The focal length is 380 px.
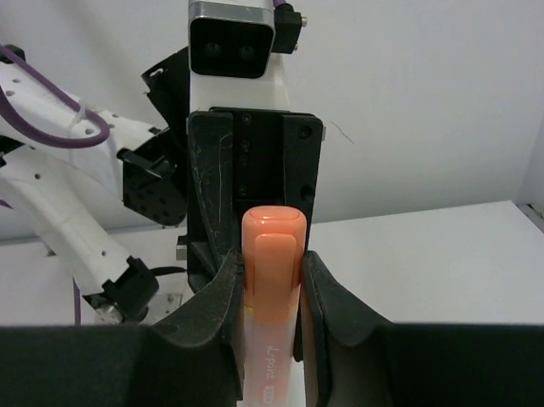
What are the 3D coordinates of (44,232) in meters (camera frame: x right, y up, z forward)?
(-0.271, -0.035, 0.448)

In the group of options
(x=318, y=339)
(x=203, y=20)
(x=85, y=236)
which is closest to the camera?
(x=318, y=339)

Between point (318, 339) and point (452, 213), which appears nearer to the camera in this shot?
point (318, 339)

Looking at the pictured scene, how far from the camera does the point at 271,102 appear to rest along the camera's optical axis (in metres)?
0.203

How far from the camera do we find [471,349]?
3.2 centimetres

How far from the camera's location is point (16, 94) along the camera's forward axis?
1.107 feet

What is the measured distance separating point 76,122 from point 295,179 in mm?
240

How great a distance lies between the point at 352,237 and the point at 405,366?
0.708 m

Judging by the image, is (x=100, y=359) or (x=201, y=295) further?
(x=201, y=295)

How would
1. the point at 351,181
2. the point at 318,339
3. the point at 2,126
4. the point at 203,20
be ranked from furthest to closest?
the point at 351,181
the point at 2,126
the point at 203,20
the point at 318,339

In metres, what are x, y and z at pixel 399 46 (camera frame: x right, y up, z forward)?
(0.241, 0.298, 0.698)

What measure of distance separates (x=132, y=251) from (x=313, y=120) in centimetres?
67.4

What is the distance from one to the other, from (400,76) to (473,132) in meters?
0.225

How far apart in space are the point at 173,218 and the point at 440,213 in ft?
2.004

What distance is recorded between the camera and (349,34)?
0.683 m

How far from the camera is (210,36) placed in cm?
18.0

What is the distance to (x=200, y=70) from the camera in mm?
197

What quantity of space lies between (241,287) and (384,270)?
58.5 centimetres

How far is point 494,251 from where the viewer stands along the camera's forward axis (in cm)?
65.4

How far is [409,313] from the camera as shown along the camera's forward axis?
1.883 ft

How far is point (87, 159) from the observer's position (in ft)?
1.093

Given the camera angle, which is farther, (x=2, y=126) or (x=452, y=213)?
(x=452, y=213)

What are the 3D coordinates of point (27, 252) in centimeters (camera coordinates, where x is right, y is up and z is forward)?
(-53.1, -10.6, 81.6)
